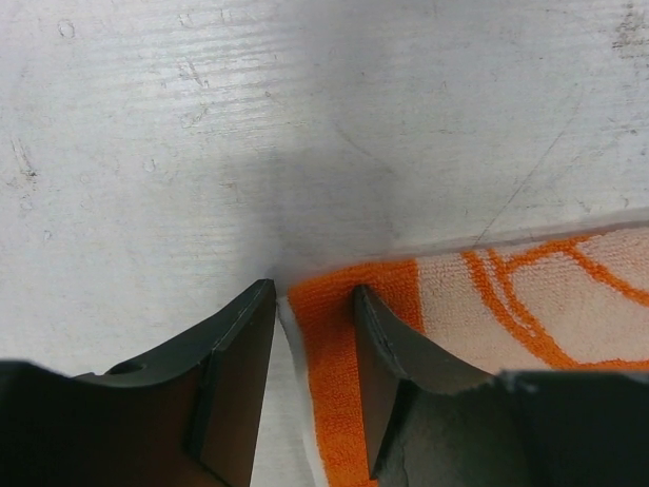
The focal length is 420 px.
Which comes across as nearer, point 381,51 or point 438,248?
point 381,51

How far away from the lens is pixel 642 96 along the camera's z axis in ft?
0.419

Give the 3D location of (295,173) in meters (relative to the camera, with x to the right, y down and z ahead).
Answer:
(-0.010, -0.023, 0.137)

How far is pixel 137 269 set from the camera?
15.0cm

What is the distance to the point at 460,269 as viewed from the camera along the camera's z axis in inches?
5.85

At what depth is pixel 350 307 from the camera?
15.3 centimetres

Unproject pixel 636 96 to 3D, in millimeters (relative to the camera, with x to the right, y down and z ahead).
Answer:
(98, -46, 128)

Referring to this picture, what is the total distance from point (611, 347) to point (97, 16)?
0.214m

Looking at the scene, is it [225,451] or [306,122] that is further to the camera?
[306,122]

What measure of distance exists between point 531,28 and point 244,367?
12.5 cm

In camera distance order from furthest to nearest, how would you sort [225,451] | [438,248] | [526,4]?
1. [438,248]
2. [526,4]
3. [225,451]

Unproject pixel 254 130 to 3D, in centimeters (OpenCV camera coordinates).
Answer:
(-2.2, -3.6, 13.2)

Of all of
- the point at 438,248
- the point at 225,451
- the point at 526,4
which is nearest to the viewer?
the point at 225,451

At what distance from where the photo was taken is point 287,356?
16.4cm

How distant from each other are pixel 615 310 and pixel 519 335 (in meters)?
0.037

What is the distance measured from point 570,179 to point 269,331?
0.370 feet

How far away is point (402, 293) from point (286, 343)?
49 millimetres

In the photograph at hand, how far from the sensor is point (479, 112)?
0.130 m

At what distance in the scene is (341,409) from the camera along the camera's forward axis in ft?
0.560

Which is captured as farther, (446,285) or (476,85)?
(446,285)

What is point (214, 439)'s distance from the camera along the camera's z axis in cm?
7.5

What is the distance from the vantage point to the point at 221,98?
5.04 inches

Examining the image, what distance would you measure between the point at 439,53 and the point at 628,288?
0.365 feet
